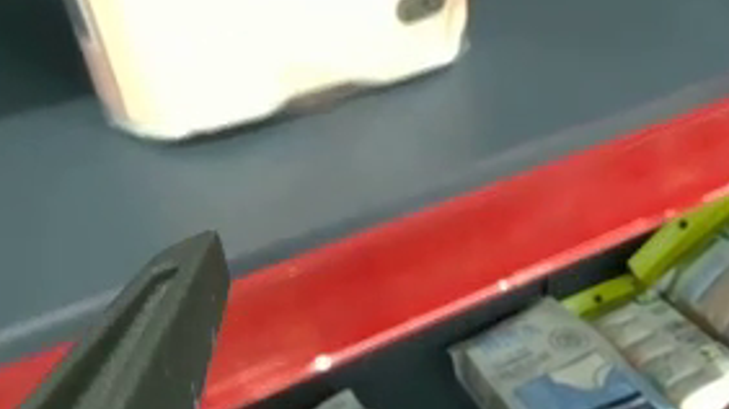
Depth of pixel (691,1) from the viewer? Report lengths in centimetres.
about 41.8 centimetres
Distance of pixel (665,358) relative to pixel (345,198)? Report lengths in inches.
about 19.9 inches
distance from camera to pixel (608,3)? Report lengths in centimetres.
about 42.4 centimetres
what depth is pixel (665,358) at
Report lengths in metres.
about 0.717 metres
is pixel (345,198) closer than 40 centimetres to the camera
yes
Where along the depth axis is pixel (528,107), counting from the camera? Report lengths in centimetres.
about 34.8 centimetres
